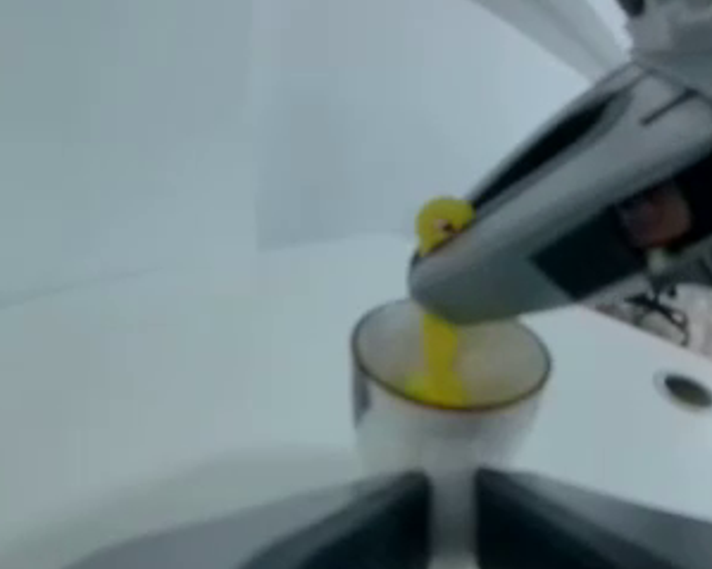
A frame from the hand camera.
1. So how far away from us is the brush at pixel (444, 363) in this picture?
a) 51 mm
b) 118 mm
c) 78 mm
b
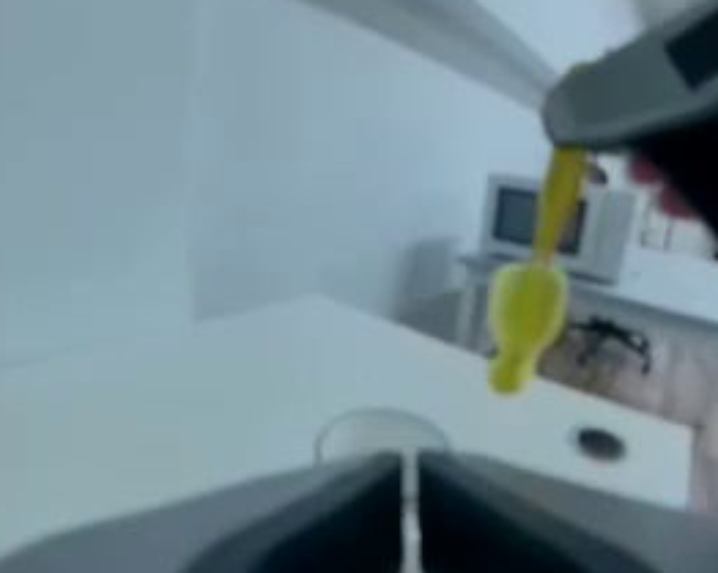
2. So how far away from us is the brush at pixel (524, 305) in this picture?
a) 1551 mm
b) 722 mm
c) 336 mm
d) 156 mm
d
